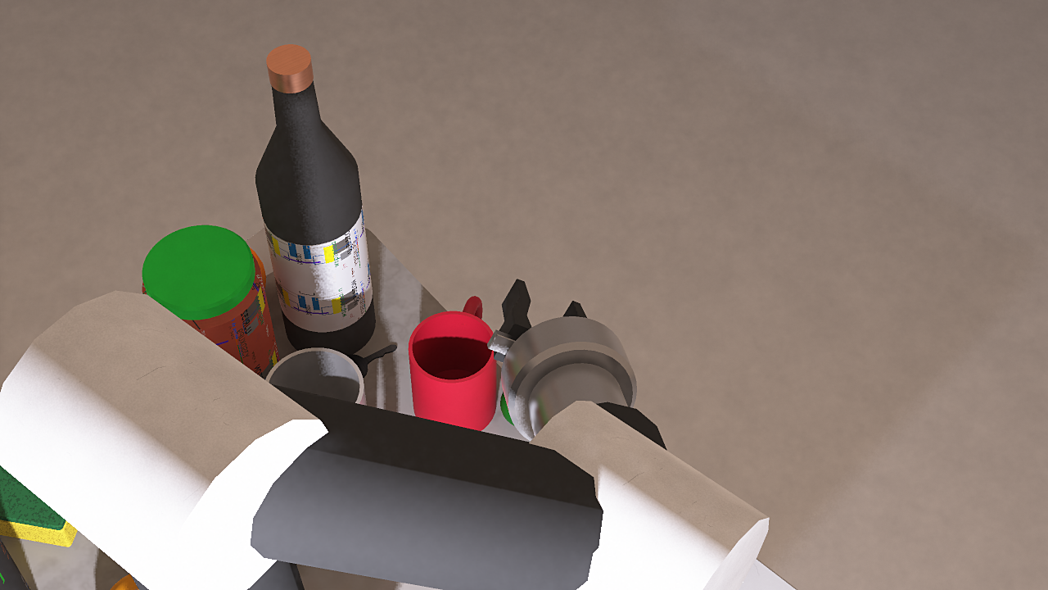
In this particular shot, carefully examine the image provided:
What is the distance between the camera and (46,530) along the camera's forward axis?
1042mm

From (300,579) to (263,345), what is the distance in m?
0.319

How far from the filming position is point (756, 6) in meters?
2.657

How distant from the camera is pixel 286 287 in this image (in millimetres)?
1103

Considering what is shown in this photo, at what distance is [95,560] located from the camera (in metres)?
1.054

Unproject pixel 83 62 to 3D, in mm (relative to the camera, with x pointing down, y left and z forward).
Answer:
(-418, 792, 2538)

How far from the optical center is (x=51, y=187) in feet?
7.728

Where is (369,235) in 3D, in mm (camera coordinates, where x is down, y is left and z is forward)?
(-53, 137, 1250)

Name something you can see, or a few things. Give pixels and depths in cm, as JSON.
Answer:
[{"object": "mug", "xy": [453, 358], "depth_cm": 114.6}]

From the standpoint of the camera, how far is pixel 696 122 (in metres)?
2.469

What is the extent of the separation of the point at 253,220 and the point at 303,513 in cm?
172.6

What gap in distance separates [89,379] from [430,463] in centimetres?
16.0

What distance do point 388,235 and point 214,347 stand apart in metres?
1.652

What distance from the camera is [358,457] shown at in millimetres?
652

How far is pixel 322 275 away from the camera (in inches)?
42.47

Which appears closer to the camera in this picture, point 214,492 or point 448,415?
point 214,492

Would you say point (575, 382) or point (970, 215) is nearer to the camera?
point (575, 382)

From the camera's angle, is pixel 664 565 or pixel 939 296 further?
pixel 939 296
